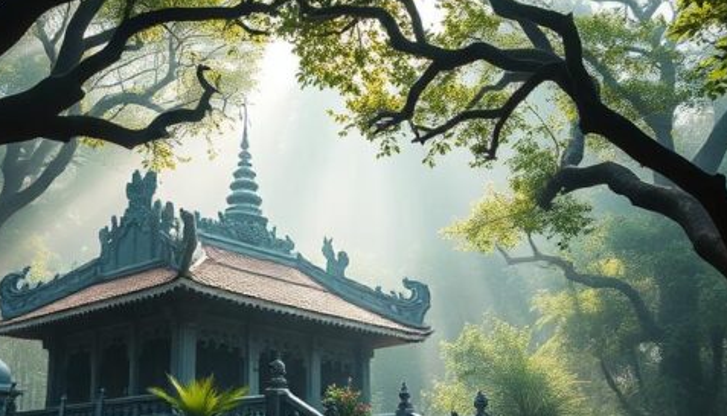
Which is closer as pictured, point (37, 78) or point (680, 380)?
point (680, 380)

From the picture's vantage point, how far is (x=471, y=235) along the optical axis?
56.8 ft

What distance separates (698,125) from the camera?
171ft

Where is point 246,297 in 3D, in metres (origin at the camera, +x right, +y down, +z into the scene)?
(-2.79, 2.11, 18.96)

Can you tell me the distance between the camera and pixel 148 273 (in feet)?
69.1

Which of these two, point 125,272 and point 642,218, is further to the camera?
point 642,218

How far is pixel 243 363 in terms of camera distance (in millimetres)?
20819

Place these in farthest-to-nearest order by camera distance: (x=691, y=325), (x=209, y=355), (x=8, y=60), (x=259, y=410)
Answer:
(x=8, y=60)
(x=691, y=325)
(x=209, y=355)
(x=259, y=410)

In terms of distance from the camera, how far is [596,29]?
59.3 ft

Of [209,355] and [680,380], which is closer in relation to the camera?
[209,355]

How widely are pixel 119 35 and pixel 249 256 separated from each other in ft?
49.2

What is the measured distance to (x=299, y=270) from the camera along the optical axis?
2511cm

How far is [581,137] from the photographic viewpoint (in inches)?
500

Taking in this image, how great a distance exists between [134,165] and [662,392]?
32792 mm

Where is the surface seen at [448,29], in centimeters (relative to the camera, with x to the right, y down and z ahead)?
(149, -324, 1507)

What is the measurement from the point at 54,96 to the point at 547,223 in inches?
379

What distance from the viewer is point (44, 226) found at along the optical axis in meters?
48.1

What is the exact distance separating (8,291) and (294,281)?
864cm

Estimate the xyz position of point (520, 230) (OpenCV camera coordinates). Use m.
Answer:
(3.15, 0.47, 17.18)

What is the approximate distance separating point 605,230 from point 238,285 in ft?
57.0

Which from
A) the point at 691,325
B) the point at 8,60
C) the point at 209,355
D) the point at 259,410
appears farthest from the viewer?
the point at 8,60

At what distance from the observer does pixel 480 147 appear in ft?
43.0

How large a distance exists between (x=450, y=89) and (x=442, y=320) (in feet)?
141
